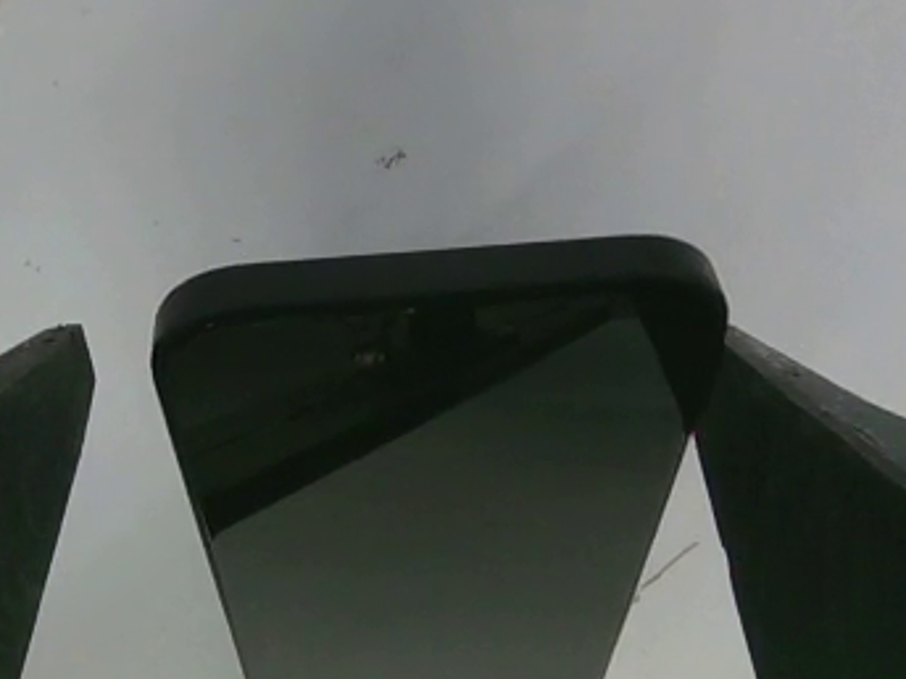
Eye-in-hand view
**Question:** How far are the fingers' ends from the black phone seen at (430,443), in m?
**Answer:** 0.018 m.

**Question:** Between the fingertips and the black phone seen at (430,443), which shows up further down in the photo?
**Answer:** The black phone seen at (430,443).

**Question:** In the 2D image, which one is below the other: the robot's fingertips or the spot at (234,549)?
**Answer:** The spot at (234,549).

